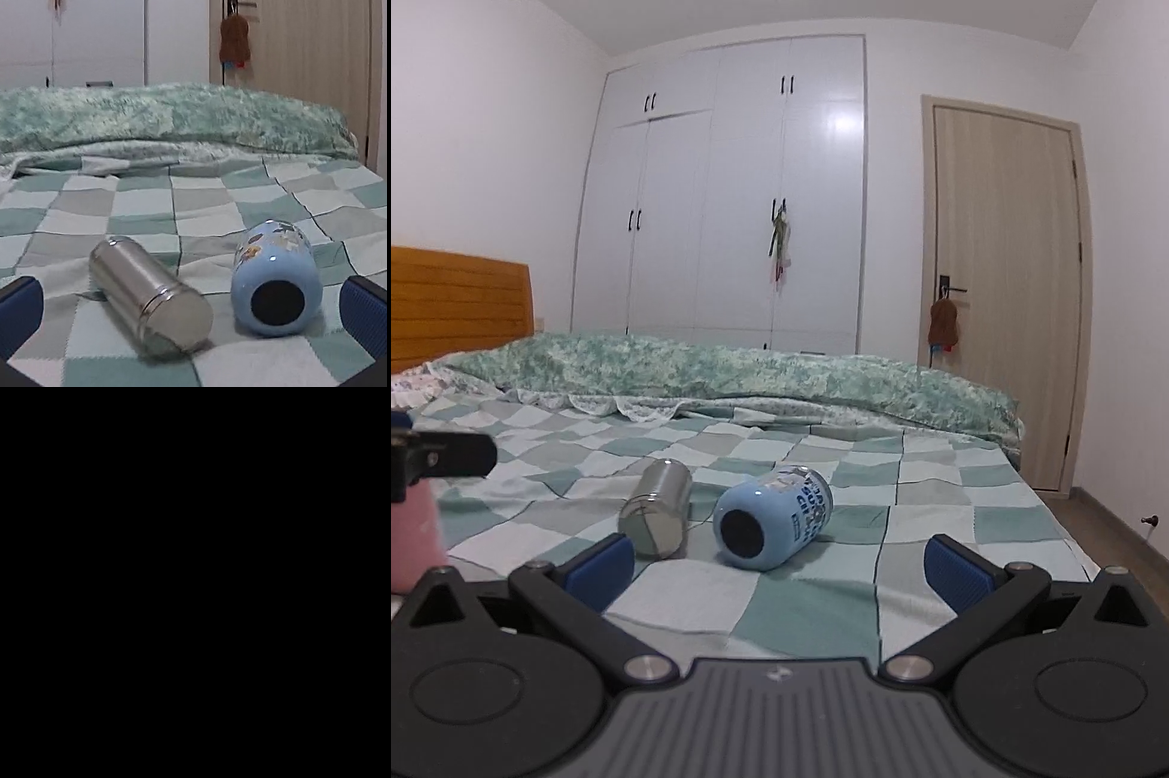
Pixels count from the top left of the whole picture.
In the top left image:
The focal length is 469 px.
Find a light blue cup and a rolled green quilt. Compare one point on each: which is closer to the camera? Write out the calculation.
Light blue cup: at (277, 289), depth ~ 37.7 cm
Rolled green quilt: at (46, 124), depth ~ 99.6 cm
Depths: 37.7 < 99.6
Closer to the camera: light blue cup
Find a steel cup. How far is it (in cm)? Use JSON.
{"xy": [150, 301], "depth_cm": 36.2}
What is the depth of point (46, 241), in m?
0.586
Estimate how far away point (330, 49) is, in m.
2.244
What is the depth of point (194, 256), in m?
0.552
